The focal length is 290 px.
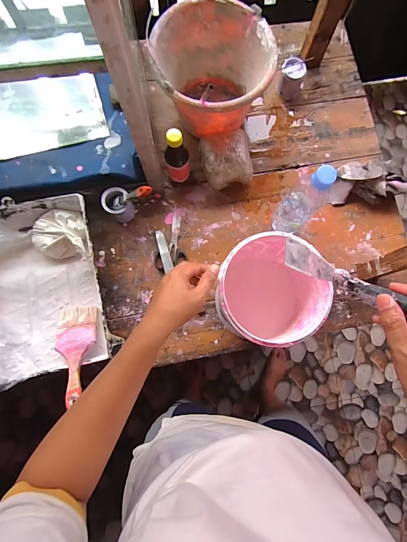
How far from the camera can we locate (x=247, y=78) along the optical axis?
0.68 metres

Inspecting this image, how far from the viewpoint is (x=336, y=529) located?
24.8cm

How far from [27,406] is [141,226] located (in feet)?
3.60

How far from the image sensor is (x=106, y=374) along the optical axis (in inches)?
14.23

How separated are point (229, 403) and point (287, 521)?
1.09 meters

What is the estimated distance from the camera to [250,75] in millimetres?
672

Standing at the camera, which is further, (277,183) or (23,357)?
(277,183)

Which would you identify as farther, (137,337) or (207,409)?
(207,409)

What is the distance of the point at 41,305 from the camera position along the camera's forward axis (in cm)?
60.8

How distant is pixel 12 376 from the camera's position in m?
0.53

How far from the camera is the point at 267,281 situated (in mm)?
651

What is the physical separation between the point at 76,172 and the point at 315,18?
24.42 inches

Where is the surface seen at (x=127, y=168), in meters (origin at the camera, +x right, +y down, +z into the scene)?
(-0.157, -0.213, 0.634)

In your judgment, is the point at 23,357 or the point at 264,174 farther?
the point at 264,174

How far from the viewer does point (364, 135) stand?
72.8 centimetres

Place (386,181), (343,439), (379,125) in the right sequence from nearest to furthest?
(386,181)
(343,439)
(379,125)

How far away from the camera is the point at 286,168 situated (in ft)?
2.34

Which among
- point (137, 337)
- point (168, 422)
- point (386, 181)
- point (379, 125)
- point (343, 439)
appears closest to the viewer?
point (137, 337)

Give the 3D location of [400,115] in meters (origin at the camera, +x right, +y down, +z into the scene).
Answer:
(1.075, -0.839, 1.588)

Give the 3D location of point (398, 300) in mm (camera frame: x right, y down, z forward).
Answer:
(201, 31, 289)

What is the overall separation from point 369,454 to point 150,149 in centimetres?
152.8

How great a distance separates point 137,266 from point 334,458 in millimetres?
1249

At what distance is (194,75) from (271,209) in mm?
373
